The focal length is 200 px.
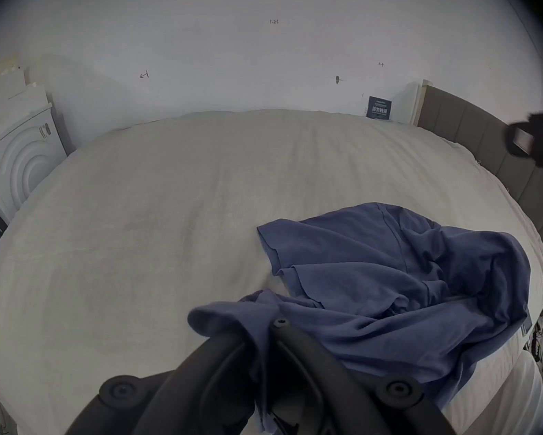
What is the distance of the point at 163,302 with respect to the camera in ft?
0.576

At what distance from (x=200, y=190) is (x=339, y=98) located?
0.991 meters

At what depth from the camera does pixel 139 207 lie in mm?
286

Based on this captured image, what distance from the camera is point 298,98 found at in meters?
0.899

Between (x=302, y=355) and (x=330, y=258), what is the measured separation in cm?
17.1

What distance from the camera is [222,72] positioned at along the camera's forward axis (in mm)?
756

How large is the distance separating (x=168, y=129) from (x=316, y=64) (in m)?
0.772

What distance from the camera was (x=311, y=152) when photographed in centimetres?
44.3

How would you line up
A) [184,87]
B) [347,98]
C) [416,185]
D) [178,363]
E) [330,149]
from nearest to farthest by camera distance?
[178,363]
[416,185]
[330,149]
[184,87]
[347,98]

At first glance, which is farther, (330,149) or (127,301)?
(330,149)

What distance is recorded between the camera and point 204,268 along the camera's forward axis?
8.31 inches

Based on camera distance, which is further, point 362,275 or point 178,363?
point 362,275

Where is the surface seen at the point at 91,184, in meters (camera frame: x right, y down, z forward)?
(-0.454, -0.096, 0.353)

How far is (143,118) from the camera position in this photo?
802 mm

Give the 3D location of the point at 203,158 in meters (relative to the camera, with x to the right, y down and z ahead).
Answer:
(-0.150, -0.133, 0.409)

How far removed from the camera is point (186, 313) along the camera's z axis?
0.170 meters

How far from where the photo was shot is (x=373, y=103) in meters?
0.944

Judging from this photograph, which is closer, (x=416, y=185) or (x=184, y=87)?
(x=416, y=185)

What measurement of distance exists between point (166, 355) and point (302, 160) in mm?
407

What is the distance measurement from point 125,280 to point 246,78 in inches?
38.21

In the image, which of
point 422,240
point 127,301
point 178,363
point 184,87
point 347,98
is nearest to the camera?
point 178,363

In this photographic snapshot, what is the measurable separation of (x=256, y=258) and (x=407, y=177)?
1.370 feet

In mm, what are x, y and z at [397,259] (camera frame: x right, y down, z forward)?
(171, 53, 225)
